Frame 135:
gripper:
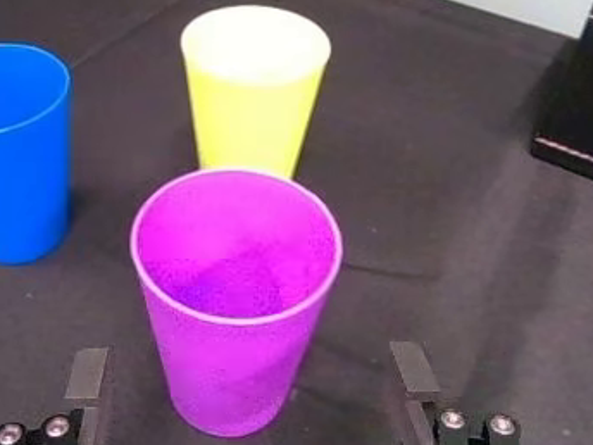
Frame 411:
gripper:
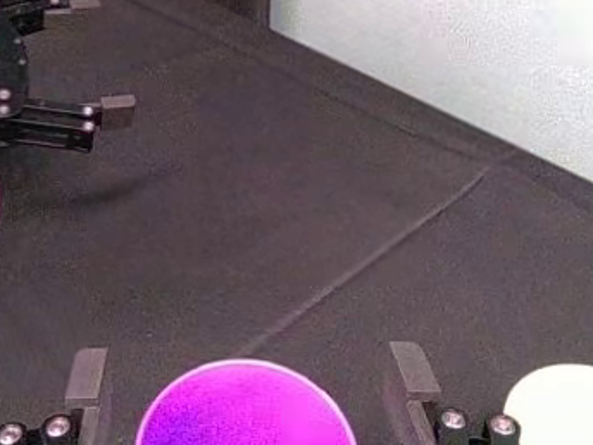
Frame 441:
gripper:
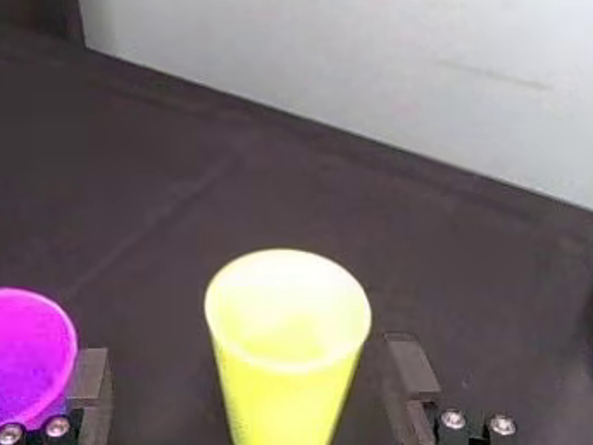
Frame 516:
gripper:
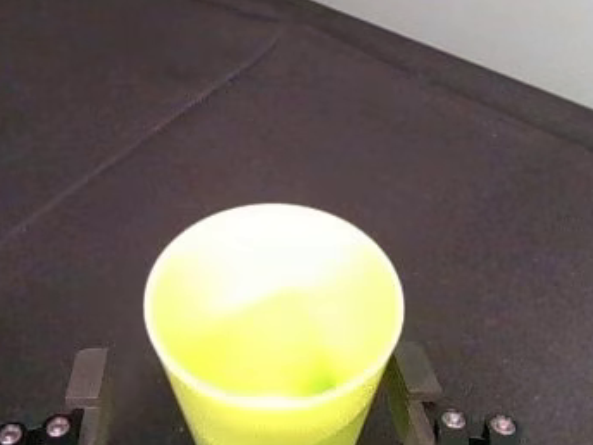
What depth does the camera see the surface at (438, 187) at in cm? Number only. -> 32.6
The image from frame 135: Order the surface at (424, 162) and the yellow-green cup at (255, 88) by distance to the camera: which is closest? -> yellow-green cup at (255, 88)
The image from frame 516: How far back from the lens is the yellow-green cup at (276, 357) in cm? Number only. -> 21.9
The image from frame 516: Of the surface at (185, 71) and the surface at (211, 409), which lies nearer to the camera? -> surface at (211, 409)
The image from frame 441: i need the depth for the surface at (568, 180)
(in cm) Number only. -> 74.8
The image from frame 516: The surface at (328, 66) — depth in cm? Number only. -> 38.8
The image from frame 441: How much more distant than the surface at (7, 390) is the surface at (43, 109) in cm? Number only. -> 27.4
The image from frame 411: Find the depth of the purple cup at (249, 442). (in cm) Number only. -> 24.2
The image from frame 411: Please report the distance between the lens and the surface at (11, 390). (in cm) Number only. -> 30.9
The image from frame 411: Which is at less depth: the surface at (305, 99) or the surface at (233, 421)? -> surface at (233, 421)
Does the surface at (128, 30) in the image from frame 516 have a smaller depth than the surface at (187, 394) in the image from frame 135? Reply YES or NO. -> NO
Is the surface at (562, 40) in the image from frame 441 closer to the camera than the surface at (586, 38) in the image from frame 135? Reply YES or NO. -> NO
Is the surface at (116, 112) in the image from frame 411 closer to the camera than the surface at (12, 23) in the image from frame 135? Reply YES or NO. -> YES
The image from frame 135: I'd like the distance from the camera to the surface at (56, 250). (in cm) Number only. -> 29.9
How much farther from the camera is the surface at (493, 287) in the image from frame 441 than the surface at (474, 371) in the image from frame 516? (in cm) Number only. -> 14.8
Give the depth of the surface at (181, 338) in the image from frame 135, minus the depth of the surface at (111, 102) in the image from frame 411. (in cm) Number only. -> -14.3
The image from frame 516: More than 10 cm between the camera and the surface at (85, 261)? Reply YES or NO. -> YES
